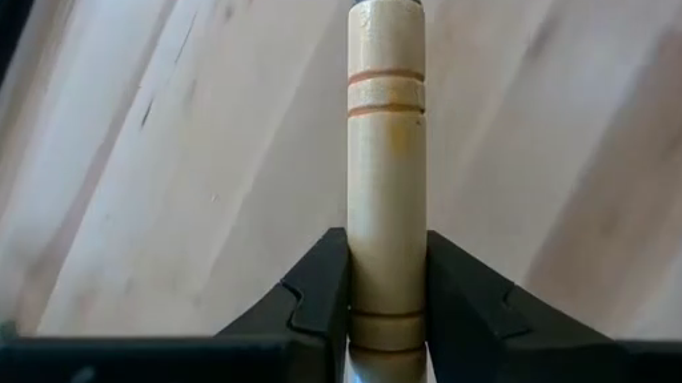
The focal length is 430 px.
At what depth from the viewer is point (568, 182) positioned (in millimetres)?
186

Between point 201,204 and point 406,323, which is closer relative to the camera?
point 406,323

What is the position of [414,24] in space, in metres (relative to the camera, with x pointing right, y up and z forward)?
(0.016, 0.037, 0.093)

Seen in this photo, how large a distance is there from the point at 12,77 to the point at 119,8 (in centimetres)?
9.2

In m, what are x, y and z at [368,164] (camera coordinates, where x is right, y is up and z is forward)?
(0.006, 0.006, 0.093)

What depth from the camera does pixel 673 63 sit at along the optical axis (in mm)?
175

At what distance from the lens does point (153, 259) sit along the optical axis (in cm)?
24.5

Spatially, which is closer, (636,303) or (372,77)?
(372,77)

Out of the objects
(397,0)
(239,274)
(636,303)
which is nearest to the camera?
(397,0)

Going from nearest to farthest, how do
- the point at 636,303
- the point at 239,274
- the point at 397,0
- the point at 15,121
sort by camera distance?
the point at 397,0
the point at 636,303
the point at 239,274
the point at 15,121

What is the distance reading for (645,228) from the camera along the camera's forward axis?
177 mm

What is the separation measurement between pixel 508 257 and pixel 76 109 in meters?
0.259

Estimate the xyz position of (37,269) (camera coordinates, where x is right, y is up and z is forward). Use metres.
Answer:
(-0.189, -0.049, 0.268)

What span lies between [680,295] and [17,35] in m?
0.389

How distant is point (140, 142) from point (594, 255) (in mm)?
240

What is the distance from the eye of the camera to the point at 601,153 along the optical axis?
18.2 centimetres

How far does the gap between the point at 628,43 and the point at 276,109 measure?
16.3 cm

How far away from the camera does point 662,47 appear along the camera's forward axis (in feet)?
0.578

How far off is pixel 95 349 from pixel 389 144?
0.068 meters

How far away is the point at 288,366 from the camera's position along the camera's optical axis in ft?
0.134

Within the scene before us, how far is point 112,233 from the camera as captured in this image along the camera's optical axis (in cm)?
25.3

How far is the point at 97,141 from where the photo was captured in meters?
0.257

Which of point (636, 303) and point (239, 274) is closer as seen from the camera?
point (636, 303)
